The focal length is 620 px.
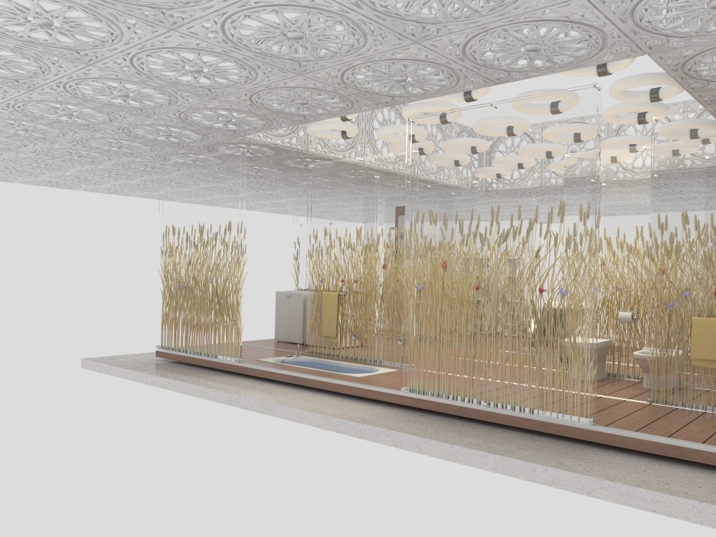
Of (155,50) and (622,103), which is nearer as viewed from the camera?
(155,50)

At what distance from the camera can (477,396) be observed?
533cm

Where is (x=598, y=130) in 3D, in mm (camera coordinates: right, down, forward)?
(1851, -1064, 4779)

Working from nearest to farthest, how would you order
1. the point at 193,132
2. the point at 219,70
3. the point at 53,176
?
the point at 219,70
the point at 193,132
the point at 53,176

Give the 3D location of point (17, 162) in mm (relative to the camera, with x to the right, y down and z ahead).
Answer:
(-5530, -1722, 10080)

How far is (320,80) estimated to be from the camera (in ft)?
17.8

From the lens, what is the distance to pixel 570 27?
4.17 metres

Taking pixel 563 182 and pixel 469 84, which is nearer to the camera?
pixel 563 182

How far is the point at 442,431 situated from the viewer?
5.09 meters

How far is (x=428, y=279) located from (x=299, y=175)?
18.5 ft

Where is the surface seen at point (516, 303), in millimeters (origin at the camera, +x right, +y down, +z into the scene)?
(1307, 286, 5117)

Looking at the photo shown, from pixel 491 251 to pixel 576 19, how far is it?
1.95 meters

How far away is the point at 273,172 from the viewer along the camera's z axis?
1048 cm

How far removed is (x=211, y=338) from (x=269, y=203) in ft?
25.5

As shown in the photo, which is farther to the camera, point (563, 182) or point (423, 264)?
point (423, 264)

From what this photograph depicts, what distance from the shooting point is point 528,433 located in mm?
5081

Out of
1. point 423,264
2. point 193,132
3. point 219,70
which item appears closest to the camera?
point 219,70

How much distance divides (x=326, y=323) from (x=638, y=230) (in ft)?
12.8

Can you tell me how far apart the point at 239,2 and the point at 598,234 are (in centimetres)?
307

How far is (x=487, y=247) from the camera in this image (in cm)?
531

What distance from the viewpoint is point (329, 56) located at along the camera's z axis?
15.8ft

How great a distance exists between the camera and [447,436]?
494cm

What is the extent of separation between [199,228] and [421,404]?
395cm
